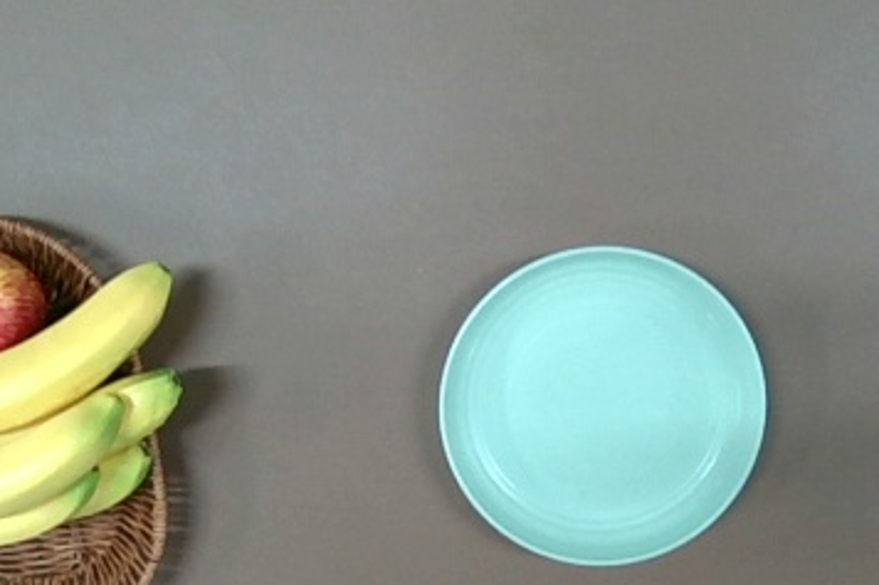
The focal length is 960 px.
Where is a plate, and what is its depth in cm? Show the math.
Pixel: (601, 386)
Edges: (440, 406), (766, 406)
Size in the image = 766 - 440 = 326 px
True size ≈ 19.9 cm
Distance from the camera = focal length · true size / size in the image = 960 · 19.9 / 326 = 58.6 cm
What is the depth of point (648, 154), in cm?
58.0
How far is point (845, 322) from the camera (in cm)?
59.6
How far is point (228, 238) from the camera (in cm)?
59.5
